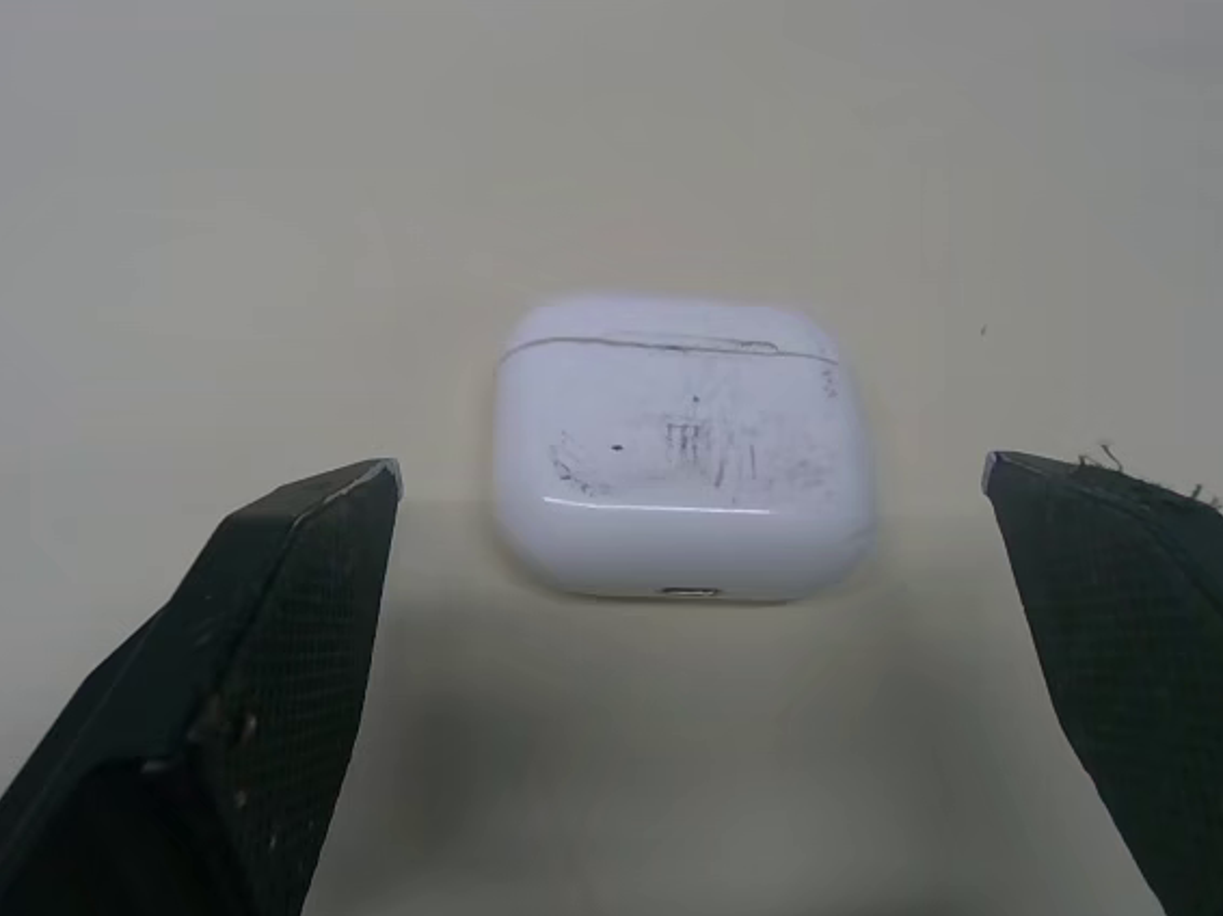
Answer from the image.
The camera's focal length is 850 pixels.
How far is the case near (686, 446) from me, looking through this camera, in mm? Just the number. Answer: 104
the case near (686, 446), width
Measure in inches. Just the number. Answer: 2
